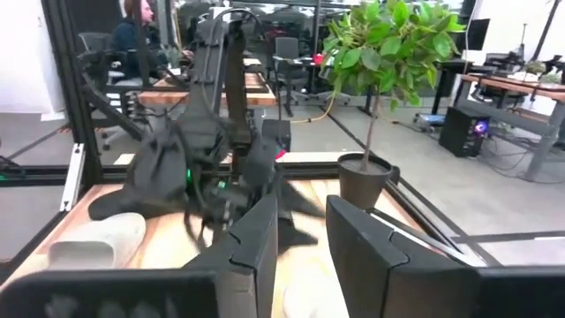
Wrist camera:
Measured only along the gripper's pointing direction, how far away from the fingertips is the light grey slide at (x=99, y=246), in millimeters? The light grey slide at (x=99, y=246) is 256mm ahead.
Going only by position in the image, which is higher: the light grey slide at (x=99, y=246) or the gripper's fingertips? In the image, the gripper's fingertips appear higher than the light grey slide at (x=99, y=246).
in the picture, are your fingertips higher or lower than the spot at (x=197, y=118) In the picture, the fingertips appear lower than the spot at (x=197, y=118).
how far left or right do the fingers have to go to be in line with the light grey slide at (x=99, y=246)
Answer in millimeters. From here, 283mm left.
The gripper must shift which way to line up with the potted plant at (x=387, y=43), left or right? Right, I think.
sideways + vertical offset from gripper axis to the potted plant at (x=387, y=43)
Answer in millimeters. Move 157mm right and 64mm up.
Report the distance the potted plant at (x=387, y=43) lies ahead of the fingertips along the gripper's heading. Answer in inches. Close to 15.4in.
